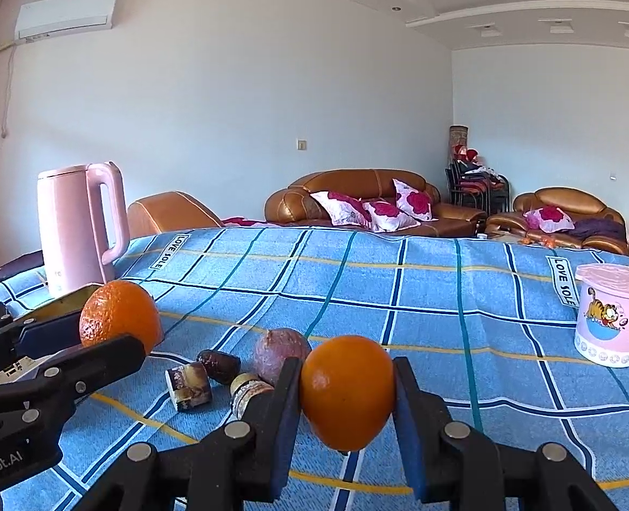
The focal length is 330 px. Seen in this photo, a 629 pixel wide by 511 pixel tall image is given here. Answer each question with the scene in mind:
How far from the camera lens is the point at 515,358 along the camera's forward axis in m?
0.253

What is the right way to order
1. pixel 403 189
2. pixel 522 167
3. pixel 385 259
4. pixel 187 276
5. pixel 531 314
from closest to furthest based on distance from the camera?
1. pixel 531 314
2. pixel 385 259
3. pixel 187 276
4. pixel 403 189
5. pixel 522 167

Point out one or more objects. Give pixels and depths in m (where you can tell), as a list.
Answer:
- pink tub [615,322]: 0.203 m
- purplish round fruit [280,354]

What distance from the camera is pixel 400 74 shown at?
134.78 inches

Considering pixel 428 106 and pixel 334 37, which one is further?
pixel 428 106

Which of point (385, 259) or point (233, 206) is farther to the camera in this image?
point (233, 206)

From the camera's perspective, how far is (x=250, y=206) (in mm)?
2722

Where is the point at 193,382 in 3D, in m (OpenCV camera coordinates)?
(-0.089, 0.089, 0.215)

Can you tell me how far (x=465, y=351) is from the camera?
272mm

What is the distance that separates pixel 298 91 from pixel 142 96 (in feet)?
4.538

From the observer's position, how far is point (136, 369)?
0.127m

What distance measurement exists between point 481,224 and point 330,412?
3.561m

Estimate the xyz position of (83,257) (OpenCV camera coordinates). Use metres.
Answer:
(-0.388, -0.005, 0.456)

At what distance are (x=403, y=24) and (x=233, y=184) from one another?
2959 mm

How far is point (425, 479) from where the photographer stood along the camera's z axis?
0.195ft

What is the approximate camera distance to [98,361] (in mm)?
110

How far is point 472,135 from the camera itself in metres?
3.952

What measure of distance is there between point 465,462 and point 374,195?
3.057 m
